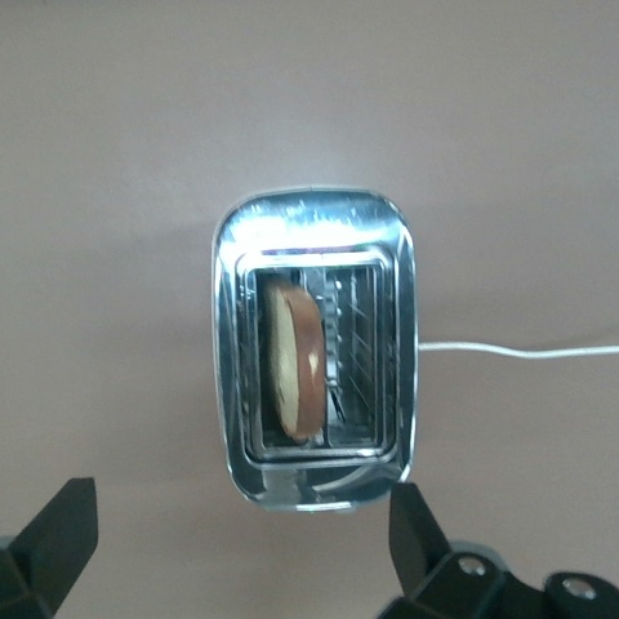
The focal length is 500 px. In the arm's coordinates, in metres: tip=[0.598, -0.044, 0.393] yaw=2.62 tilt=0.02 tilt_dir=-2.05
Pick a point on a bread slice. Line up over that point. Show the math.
Bread slice: at (297, 360)
Going straight down, the gripper lands at: (265, 359)
Gap right in the image ≈ 0.022 m
Gap up in the image ≈ 0.012 m
Image right, in the arm's axes = (cos(yaw), sin(yaw)) = (cos(2.62), sin(2.62)) = (-0.867, 0.498)
Image up, in the arm's axes = (-sin(yaw), cos(yaw)) = (-0.498, -0.867)
Move = gap right × image right + gap up × image up = 0.022 × (-0.867, 0.498) + 0.012 × (-0.498, -0.867) = (-0.025, 0.001) m
New position = tip + move = (0.598, -0.044) + (-0.025, 0.001) = (0.573, -0.043) m
Distance to move = √((-0.025)² + 0.001²) = 0.025 m
Lined up to begin with (within 0.02 m)? 0.025 ≥ 0.02, so no
